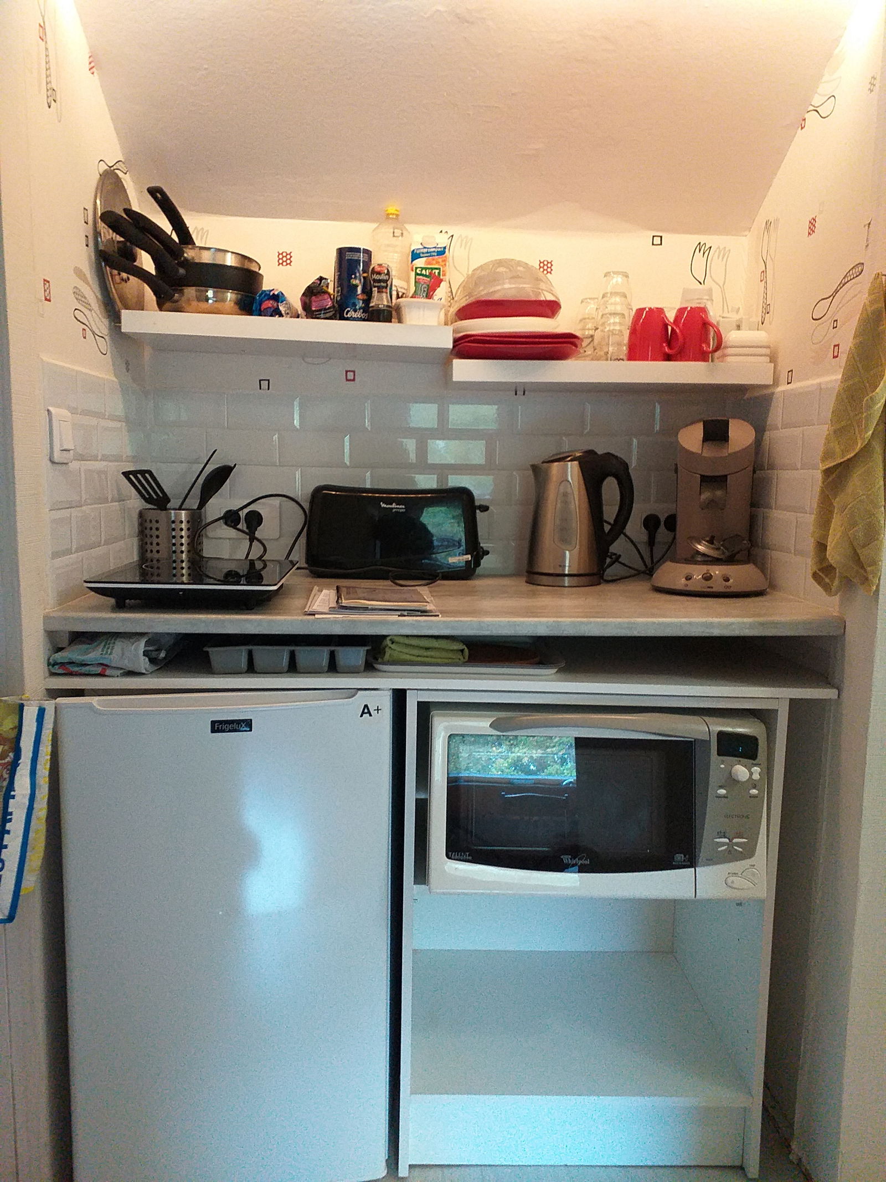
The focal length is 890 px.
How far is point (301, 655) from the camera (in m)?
1.533
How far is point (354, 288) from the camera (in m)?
1.653
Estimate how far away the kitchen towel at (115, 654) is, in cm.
149.2
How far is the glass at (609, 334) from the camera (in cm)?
176.0
